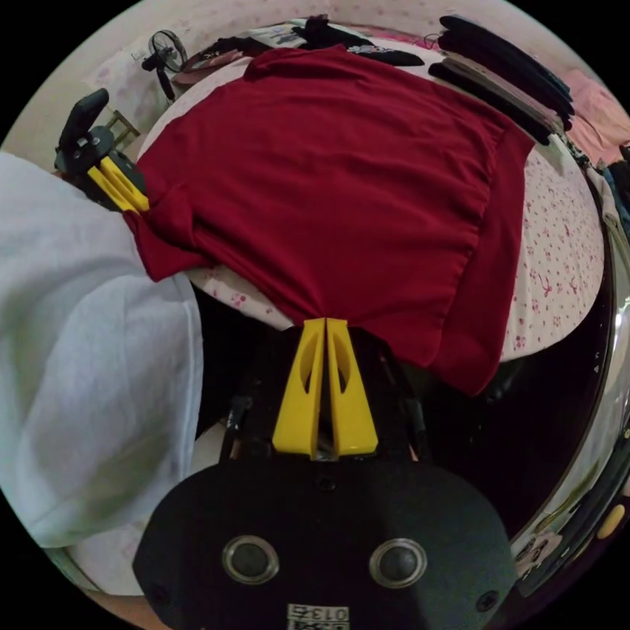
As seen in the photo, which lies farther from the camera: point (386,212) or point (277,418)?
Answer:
I think point (386,212).
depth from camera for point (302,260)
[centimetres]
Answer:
The camera is 19.4 cm from point (302,260).
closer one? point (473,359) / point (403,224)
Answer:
Should be point (473,359).
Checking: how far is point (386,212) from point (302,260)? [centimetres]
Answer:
10.1 cm or so.
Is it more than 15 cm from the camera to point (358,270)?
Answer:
yes
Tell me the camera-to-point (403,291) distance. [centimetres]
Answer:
About 17.5 cm from the camera.
